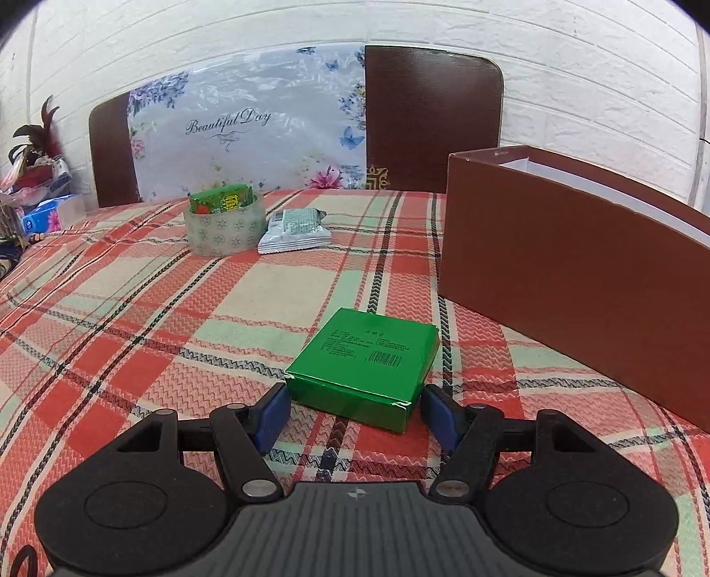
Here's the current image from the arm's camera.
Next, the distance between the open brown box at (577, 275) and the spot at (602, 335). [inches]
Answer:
1.6 inches
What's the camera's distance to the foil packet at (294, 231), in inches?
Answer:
11.4 inches
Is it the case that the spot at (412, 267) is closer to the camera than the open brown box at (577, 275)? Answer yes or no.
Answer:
no
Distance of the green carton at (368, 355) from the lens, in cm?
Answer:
13.5 centimeters
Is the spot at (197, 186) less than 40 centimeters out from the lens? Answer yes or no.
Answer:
no
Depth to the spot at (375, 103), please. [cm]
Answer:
40.6 centimeters
